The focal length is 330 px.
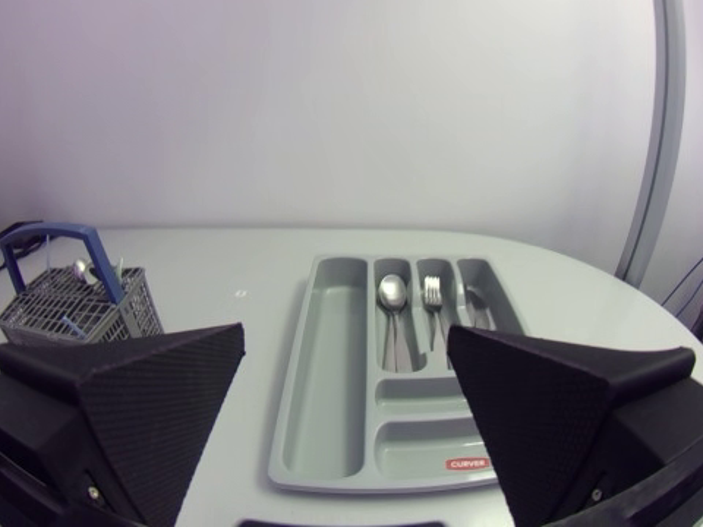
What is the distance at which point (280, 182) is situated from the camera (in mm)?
726

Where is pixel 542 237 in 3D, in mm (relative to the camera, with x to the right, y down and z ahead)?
(491, -61, 755)

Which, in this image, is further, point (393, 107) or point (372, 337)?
point (393, 107)

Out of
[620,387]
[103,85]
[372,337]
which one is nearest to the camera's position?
[620,387]

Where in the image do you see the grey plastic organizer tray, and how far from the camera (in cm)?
(333, 382), 37.3 cm

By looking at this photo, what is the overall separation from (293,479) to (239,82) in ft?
2.331

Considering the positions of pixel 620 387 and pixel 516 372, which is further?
pixel 516 372

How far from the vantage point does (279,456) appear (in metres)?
0.254

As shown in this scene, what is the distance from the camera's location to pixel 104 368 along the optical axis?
0.043 m

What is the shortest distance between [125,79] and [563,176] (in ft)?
3.653

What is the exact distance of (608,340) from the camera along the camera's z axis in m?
0.393

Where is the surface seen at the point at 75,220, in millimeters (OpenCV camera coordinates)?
(-899, -127, 803)

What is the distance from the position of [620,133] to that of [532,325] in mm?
605

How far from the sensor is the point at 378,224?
76.6 centimetres

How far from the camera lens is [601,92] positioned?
55.2 centimetres

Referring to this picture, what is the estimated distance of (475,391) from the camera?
0.281 feet

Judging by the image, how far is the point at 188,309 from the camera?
0.493m

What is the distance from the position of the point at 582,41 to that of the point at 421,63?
1.352 ft
